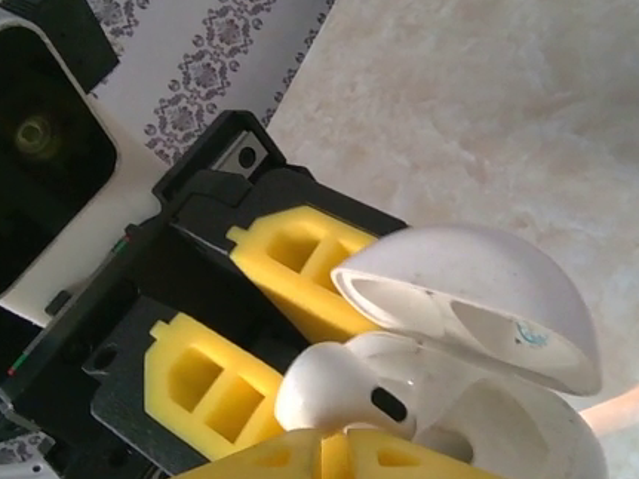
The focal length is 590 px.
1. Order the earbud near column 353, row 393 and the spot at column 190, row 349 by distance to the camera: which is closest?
earbud near column 353, row 393
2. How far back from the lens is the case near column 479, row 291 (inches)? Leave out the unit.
3
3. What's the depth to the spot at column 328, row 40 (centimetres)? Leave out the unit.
68
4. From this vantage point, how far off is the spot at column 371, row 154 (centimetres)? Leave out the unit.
57
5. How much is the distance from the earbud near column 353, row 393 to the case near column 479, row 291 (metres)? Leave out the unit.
0.03
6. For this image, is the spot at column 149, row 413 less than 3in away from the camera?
nope
